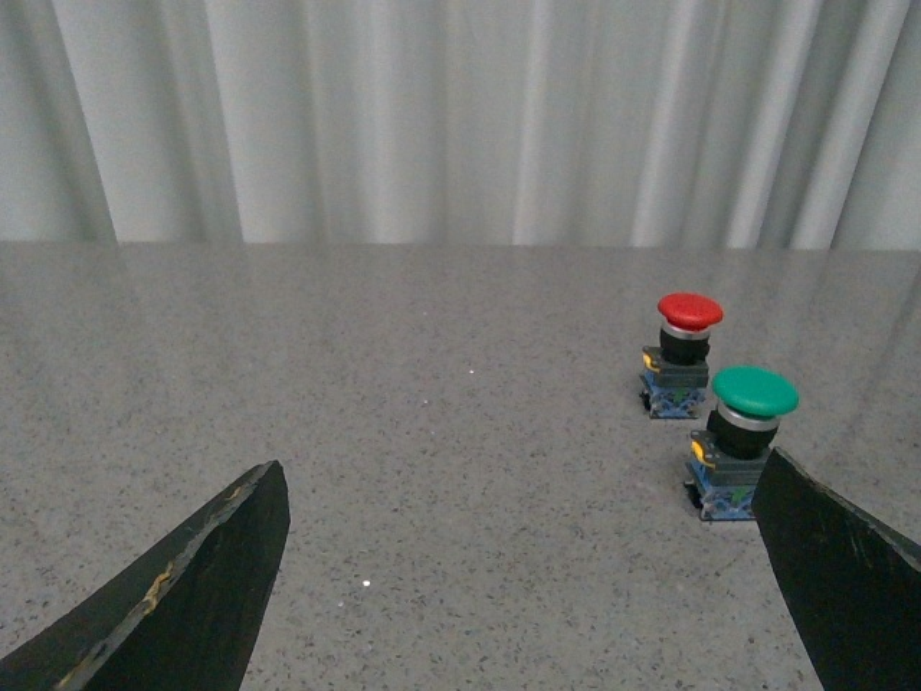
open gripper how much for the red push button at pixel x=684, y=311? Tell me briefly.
I'd put it at 36 millimetres.
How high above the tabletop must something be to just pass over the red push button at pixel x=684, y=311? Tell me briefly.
Its top is 77 millimetres up.
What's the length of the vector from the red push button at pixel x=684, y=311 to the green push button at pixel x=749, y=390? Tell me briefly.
Just about 85 millimetres.
